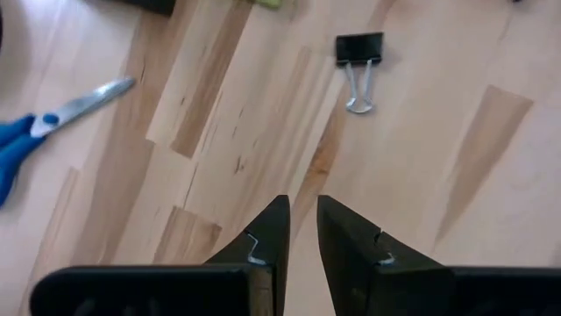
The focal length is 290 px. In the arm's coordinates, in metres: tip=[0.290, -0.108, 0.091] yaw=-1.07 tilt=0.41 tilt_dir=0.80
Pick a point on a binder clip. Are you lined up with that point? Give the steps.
Binder clip: pixel (357, 47)
Spot straight below the gripper: (314, 191)
Offset right in the picture ≈ 0.031 m
Offset up in the picture ≈ 0.105 m
Picture right, in the arm's axes = (cos(yaw), sin(yaw)) = (cos(-1.07), sin(-1.07)) = (0.480, -0.877)
Picture up, in the arm's axes = (-sin(yaw), cos(yaw)) = (0.877, 0.480)
Move = offset right × picture right + offset up × picture up = 0.031 × (0.480, -0.877) + 0.105 × (0.877, 0.480) = (0.107, 0.023) m
New position = tip + move = (0.290, -0.108) + (0.107, 0.023) = (0.397, -0.085) m
Distance to move = √(0.107² + 0.023²) = 0.109 m
Lined up (within 0.02 m)? 0.109 ≥ 0.02, so no
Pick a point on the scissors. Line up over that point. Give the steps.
Scissors: pixel (24, 132)
Spot straight below the gripper: (314, 191)
Offset right in the picture ≈ -0.248 m
Offset up in the picture ≈ 0.048 m
Picture right, in the arm's axes = (cos(yaw), sin(yaw)) = (cos(-1.07), sin(-1.07)) = (0.480, -0.877)
Picture up, in the arm's axes = (-sin(yaw), cos(yaw)) = (0.877, 0.480)
Move = offset right × picture right + offset up × picture up = -0.248 × (0.480, -0.877) + 0.048 × (0.877, 0.480) = (-0.077, 0.241) m
New position = tip + move = (0.290, -0.108) + (-0.077, 0.241) = (0.213, 0.133) m
Distance to move = √((-0.077)² + 0.241²) = 0.253 m
Lined up already (within 0.02 m)? 0.253 ≥ 0.02, so no
